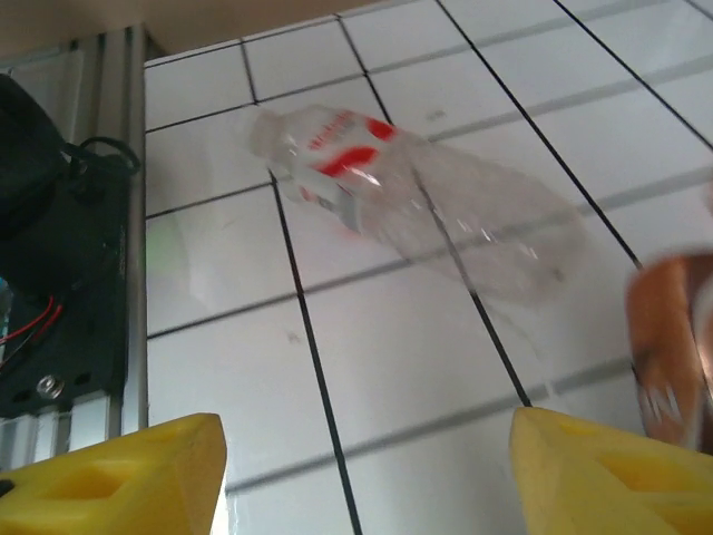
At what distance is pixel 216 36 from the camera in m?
0.474

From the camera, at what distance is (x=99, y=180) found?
0.329 metres

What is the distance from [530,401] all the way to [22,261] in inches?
11.22

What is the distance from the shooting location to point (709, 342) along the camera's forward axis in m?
0.178

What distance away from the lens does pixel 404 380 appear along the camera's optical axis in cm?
24.0

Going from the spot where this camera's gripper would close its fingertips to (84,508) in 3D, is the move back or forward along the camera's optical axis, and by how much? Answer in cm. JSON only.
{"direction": "back", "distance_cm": 3.5}

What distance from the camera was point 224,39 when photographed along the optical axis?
47.3 centimetres

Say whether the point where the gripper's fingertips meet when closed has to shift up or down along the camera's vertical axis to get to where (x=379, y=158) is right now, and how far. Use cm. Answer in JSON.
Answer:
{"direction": "up", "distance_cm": 9.7}

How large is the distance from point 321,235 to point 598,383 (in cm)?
18.5

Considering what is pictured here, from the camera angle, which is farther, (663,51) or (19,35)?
(19,35)

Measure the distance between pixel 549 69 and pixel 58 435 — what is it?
43.5cm

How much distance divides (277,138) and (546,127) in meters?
0.203

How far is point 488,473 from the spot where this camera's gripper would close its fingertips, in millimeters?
148

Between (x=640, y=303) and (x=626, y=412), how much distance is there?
5.7 centimetres

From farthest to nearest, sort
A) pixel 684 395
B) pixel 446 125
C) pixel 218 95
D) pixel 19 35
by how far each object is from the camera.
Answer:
pixel 19 35
pixel 218 95
pixel 446 125
pixel 684 395

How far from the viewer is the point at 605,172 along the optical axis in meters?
0.301

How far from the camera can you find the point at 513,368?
237mm

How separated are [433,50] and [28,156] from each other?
32.7 centimetres

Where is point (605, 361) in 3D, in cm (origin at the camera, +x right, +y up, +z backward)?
(13.3, -4.8, -23.4)

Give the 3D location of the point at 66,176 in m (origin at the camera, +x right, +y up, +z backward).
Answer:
(-0.220, 0.073, -0.331)

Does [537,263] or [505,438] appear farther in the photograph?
[537,263]

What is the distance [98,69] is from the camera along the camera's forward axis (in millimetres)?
432

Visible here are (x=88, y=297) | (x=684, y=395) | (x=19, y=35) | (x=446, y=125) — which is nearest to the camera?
(x=684, y=395)

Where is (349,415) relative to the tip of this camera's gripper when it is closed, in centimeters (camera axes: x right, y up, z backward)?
(-0.6, -4.1, -14.0)

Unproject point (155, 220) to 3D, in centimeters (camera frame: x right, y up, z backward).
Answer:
(-14.7, 3.8, -32.1)

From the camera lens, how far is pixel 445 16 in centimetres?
42.2

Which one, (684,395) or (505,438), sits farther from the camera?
(505,438)
